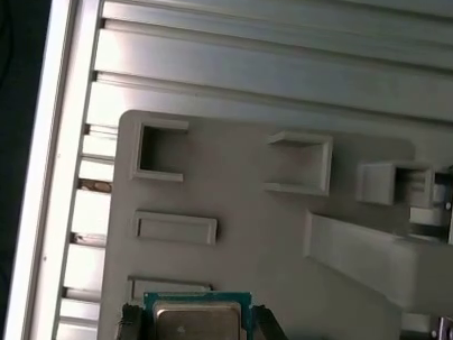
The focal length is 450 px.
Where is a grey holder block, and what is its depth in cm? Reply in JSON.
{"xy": [386, 183], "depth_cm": 28.7}
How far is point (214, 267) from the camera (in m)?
0.32
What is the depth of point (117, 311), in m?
0.31
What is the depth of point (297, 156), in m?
0.32
